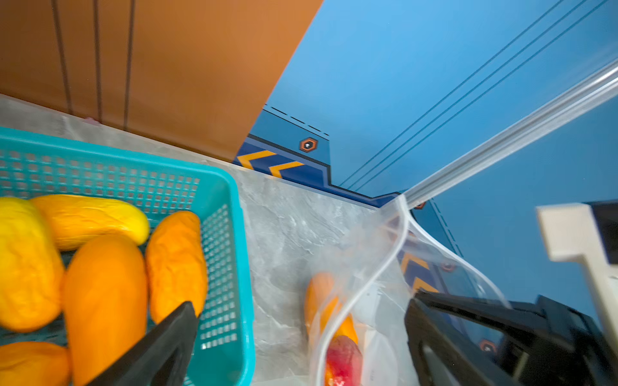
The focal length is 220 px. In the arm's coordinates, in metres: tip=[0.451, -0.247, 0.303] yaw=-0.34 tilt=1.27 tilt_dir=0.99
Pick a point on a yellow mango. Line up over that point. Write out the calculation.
Yellow mango: pixel (80, 217)
Where the gripper would land: (165, 363)
Error right in the image ≈ -0.143 m
Error up in the image ≈ 0.115 m
Image right, in the arm's axes = (cos(yaw), sin(yaw)) = (cos(-0.34), sin(-0.34)) = (0.943, -0.333)
Image up, in the arm's axes = (-sin(yaw), cos(yaw)) = (0.333, 0.943)
Move = error right × image right + error up × image up = -0.143 × (0.943, -0.333) + 0.115 × (0.333, 0.943) = (-0.097, 0.156) m
Goal = tip + move = (0.451, -0.247) + (-0.097, 0.156) = (0.354, -0.091) m
Length of the move = √((-0.097)² + 0.156²) = 0.184 m
Already lined up (within 0.02 m)? 0.184 ≥ 0.02, so no
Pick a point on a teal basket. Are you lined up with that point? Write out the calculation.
Teal basket: pixel (46, 165)
Where the gripper would land: (165, 363)
Error right in the image ≈ -0.190 m
Error up in the image ≈ 0.148 m
Image right, in the arm's axes = (cos(yaw), sin(yaw)) = (cos(-0.34), sin(-0.34)) = (0.943, -0.333)
Image up, in the arm's axes = (-sin(yaw), cos(yaw)) = (0.333, 0.943)
Move = error right × image right + error up × image up = -0.190 × (0.943, -0.333) + 0.148 × (0.333, 0.943) = (-0.130, 0.203) m
Goal = tip + move = (0.451, -0.247) + (-0.130, 0.203) = (0.321, -0.044) m
Length of the move = √((-0.130)² + 0.203²) = 0.241 m
Lined up (within 0.02 m)? 0.241 ≥ 0.02, so no
